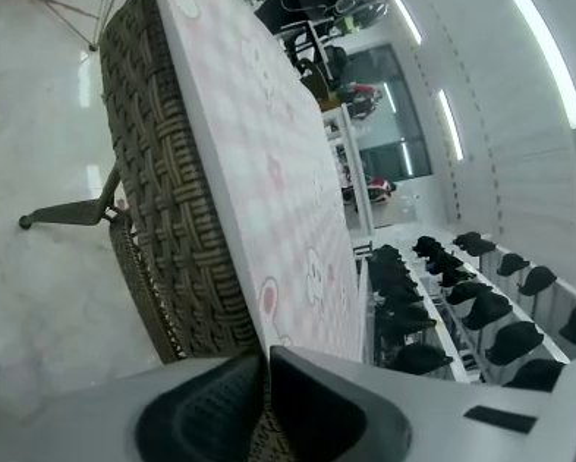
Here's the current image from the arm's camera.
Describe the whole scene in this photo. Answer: A tilted view shows a piece of woven brown furniture with a pale pink and white patterned top, standing on a glossy light floor. Behind it, rows of dark caps are displayed on white racks, and other items are gathered near a dark window. Dark gripper fingers show at the bottom edge.
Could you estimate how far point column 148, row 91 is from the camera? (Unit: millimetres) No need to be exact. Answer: 79
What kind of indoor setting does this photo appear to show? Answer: It looks like a bright shop or showroom with white walls, strip lights and a shiny pale floor.
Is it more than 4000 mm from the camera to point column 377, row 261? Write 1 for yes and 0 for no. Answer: 0
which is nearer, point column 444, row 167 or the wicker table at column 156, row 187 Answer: wicker table at column 156, row 187
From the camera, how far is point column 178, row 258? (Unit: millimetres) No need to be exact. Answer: 90
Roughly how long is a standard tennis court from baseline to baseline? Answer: A standard tennis court is about 23.77 metres, or 78 feet, long.
